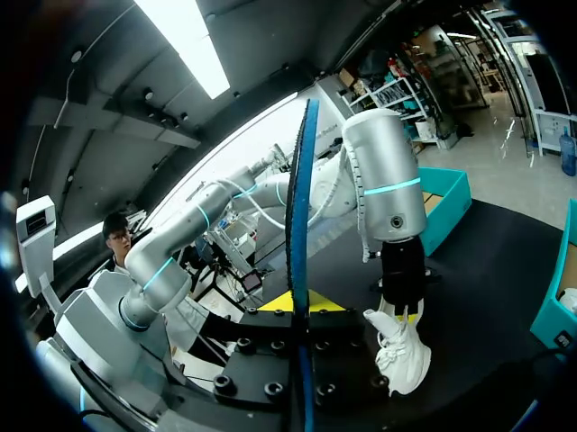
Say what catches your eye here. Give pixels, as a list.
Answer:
- shoe (401, 355)
- insole (300, 225)

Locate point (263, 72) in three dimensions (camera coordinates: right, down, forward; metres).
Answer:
(-0.954, -3.627, 3.482)

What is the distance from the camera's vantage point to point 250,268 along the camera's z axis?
220.6 cm

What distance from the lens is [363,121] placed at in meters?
0.225

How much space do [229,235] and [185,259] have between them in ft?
4.995

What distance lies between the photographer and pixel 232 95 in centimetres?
366.6

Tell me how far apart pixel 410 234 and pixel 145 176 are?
571.7 cm

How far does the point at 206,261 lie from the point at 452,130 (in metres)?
4.278

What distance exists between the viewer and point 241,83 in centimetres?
335.3

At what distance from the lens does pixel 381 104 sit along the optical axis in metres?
3.189

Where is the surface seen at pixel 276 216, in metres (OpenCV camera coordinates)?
(-0.297, -0.056, 2.106)

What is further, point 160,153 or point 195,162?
point 195,162

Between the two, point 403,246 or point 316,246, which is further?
point 316,246

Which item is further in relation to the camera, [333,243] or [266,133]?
[266,133]

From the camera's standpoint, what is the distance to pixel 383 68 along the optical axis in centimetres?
221.5

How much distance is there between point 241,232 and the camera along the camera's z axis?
4231mm

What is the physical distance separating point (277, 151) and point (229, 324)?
4.905ft

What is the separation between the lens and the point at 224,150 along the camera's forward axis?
4397 millimetres
